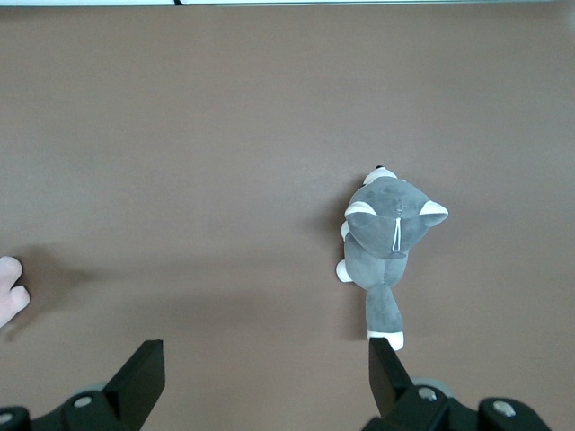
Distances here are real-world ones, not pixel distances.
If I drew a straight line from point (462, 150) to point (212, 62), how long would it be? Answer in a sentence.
The direct distance between point (462, 150) and point (212, 62) works out to 47.0 cm.
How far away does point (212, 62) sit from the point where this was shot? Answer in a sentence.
Point (212, 62) is at a depth of 60.6 cm.
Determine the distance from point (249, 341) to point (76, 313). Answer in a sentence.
Measured point to point, point (249, 341) and point (76, 313) are 30.9 cm apart.
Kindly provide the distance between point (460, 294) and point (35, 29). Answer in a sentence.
In the real scene, point (460, 294) and point (35, 29) are separated by 88.5 cm, point to point.
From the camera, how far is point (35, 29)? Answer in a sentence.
In camera coordinates, point (35, 29) has a depth of 59.9 cm.
